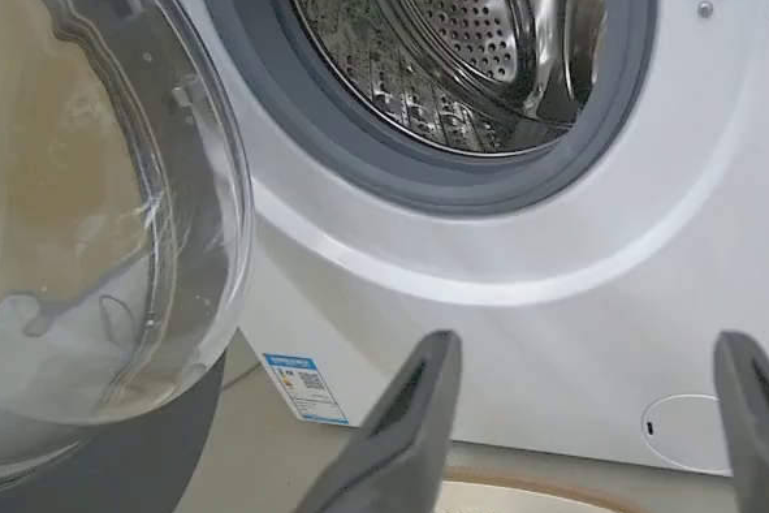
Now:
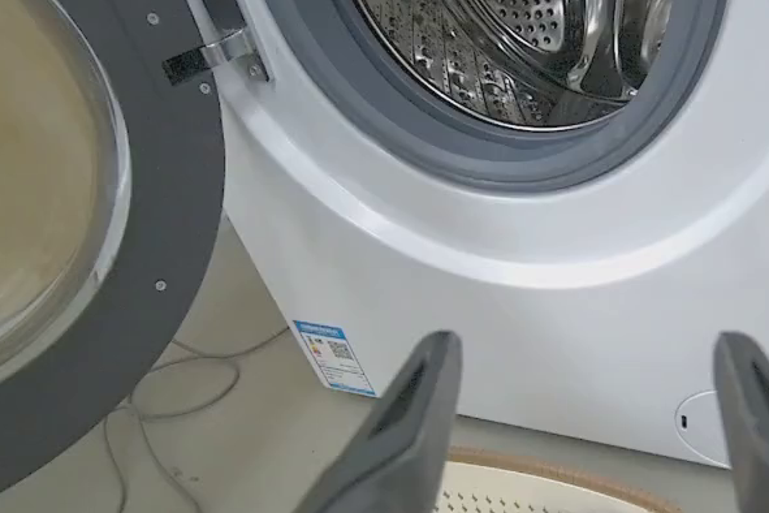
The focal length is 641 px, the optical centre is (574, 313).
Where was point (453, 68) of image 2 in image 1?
[411, 101]
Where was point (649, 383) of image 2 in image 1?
[614, 392]
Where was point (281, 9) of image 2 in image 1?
[240, 52]
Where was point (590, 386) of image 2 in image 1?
[557, 399]
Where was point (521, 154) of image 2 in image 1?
[478, 178]
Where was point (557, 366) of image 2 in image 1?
[524, 381]
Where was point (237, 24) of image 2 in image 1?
[197, 67]
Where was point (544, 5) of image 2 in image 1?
[497, 39]
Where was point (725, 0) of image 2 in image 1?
[654, 26]
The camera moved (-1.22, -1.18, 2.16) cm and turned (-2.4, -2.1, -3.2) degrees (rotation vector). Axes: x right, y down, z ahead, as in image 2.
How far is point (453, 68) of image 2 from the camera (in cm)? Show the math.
Same point in image 1: (411, 101)
Lens distortion: small
Corrected for the turn = (411, 101) rotated by (2.4, 2.1, 3.2) degrees = (446, 64)
Shift in x = 446 - 453 = -7 px, too small to triangulate
Depth by eye ≈ 69.7 cm
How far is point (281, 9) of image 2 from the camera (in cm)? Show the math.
Same point in image 1: (240, 52)
Lens distortion: small
Corrected for the turn = (240, 52) rotated by (2.4, 2.1, 3.2) degrees = (279, 7)
Shift in x = 279 - 281 = -2 px, too small to triangulate
Depth by eye ≈ 47.5 cm
